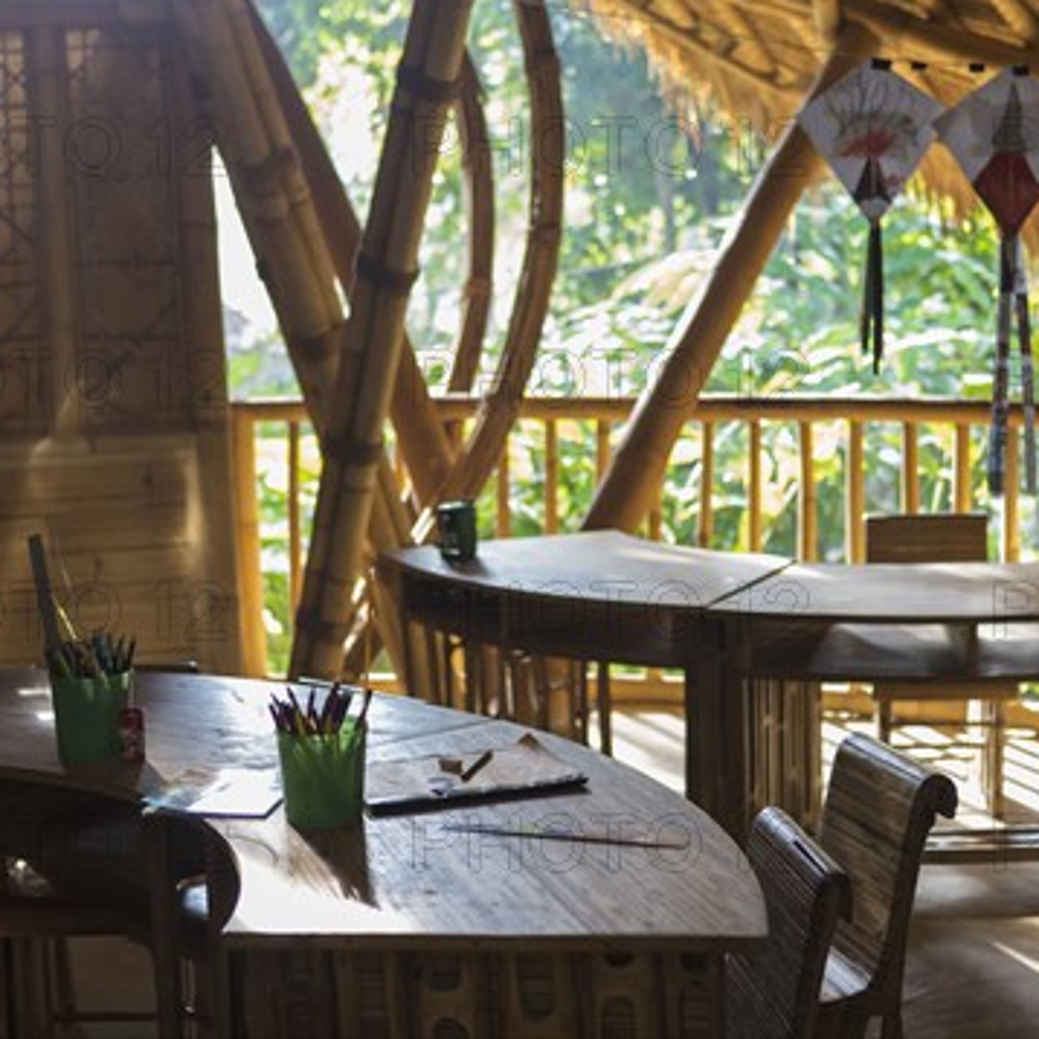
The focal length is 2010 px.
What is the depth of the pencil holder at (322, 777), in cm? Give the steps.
Edge pixels: (345, 722), (345, 831)
Physical span: about 13.1 cm
Apparent span = 831 - 722 = 109 px
Distance from the camera = focal length * physical span / apparent span = 2010 * 13.1 / 109 = 241.6 cm
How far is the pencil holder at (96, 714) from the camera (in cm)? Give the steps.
Edge pixels: (91, 677), (91, 766)
Physical span: about 12.0 cm
Apparent span = 766 - 677 = 89 px
Distance from the camera = focal length * physical span / apparent span = 2010 * 12.0 / 89 = 271.0 cm
